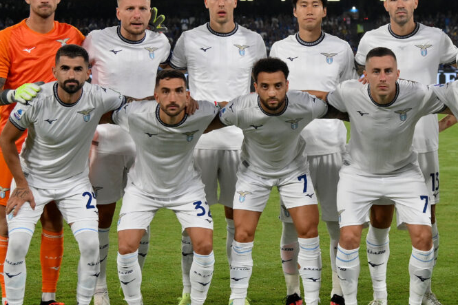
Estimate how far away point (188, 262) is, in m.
6.002
